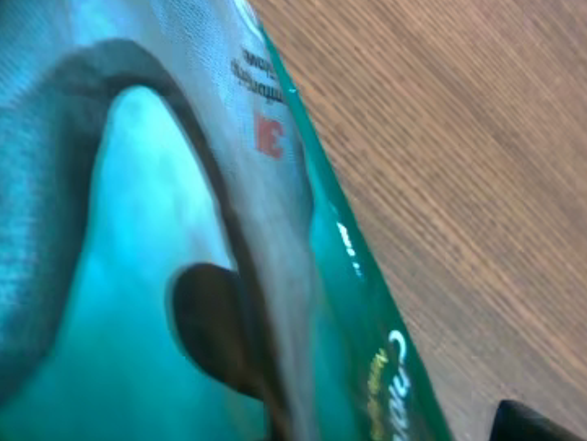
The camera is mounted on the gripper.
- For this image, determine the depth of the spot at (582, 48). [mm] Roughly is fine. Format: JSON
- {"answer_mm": 231}
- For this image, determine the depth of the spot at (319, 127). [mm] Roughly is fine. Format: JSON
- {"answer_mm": 189}
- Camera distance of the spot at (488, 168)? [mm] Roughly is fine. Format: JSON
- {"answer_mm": 213}
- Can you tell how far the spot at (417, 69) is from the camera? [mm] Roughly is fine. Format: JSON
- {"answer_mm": 203}
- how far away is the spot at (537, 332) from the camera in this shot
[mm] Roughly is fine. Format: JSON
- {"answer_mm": 218}
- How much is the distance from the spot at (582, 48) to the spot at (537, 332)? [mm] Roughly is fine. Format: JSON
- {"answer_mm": 121}
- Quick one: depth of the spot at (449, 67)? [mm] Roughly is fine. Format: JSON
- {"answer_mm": 208}
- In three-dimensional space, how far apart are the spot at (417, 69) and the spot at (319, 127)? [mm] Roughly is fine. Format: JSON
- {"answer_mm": 47}
